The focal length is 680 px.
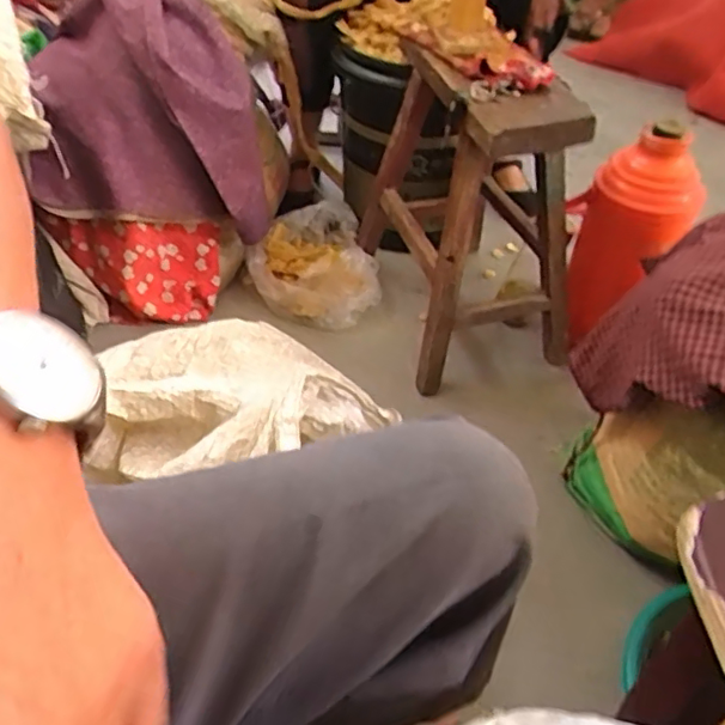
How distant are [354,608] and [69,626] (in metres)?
0.22

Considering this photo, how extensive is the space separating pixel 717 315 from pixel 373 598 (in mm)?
480

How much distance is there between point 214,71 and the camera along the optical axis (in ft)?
3.43

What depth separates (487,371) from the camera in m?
1.22

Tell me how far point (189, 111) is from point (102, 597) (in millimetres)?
952

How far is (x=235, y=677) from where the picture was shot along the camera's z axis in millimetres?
352

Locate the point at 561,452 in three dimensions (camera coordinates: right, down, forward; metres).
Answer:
(0.287, 0.130, 0.985)

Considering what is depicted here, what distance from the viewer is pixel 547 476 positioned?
0.95m

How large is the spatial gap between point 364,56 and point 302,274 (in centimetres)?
39.0

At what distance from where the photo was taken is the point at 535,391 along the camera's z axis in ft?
3.82

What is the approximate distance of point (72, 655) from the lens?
0.18m

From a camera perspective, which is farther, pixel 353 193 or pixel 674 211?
pixel 353 193

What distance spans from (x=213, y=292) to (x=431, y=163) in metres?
0.45

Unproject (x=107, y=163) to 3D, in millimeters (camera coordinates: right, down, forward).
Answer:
(-394, -307, 1055)

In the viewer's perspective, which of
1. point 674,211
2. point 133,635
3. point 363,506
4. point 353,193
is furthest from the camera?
point 353,193

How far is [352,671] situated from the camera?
1.261ft

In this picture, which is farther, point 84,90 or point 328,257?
point 328,257

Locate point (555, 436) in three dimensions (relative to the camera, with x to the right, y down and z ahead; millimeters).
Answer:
(292, 111, 1034)

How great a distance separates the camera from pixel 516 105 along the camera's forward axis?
876mm

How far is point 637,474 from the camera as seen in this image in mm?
814

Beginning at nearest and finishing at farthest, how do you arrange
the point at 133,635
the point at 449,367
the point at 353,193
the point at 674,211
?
1. the point at 133,635
2. the point at 674,211
3. the point at 449,367
4. the point at 353,193

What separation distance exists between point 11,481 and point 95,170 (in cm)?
98.9

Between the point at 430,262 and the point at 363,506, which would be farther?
the point at 430,262
